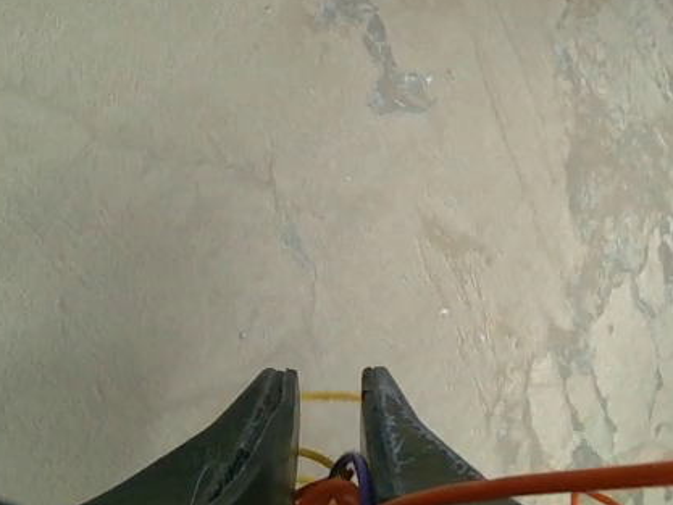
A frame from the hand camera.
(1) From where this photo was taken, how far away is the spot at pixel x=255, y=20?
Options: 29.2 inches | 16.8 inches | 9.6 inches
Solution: 9.6 inches
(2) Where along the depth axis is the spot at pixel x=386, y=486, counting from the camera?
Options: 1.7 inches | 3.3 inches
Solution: 3.3 inches
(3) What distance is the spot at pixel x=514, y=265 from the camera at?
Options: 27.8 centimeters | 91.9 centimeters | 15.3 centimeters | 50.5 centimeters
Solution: 27.8 centimeters
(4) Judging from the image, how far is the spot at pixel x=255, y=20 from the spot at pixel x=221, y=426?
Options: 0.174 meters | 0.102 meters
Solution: 0.174 meters
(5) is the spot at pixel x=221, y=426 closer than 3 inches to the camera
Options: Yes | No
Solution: No
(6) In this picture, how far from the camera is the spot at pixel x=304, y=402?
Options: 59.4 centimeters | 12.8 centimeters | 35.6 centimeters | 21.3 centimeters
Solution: 21.3 centimeters
